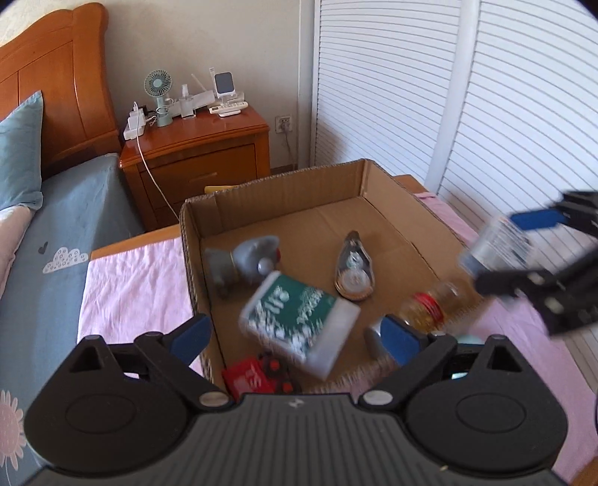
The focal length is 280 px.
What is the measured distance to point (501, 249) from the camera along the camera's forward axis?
167mm

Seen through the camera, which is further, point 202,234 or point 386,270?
point 202,234

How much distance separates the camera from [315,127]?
1.230 meters

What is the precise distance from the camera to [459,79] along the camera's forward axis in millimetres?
438

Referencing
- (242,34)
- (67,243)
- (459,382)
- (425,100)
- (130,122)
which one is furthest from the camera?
(242,34)

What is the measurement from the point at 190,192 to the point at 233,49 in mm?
626

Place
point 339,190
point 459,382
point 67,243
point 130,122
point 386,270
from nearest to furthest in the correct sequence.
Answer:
point 459,382
point 386,270
point 339,190
point 67,243
point 130,122

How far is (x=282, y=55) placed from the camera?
98.5 centimetres

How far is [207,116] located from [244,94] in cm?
29.2

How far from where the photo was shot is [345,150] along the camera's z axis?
107.0cm

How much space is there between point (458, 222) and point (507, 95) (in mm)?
296

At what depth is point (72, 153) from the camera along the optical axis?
692 millimetres

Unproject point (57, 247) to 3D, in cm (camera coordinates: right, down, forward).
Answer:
(-54.3, -0.8, 46.1)

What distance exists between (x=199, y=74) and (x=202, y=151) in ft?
1.429

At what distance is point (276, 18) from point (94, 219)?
1.012 m

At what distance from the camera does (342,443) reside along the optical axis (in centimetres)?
4.5

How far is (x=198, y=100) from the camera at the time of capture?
0.888 meters

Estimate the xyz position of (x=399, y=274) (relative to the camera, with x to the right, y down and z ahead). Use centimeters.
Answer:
(11.3, 2.6, 29.0)

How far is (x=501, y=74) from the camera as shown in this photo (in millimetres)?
341

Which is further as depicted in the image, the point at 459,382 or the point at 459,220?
the point at 459,220

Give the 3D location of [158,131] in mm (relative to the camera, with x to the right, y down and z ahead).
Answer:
(-461, -402, 794)

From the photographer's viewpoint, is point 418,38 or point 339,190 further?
point 418,38

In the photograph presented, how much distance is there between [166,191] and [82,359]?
2.764ft
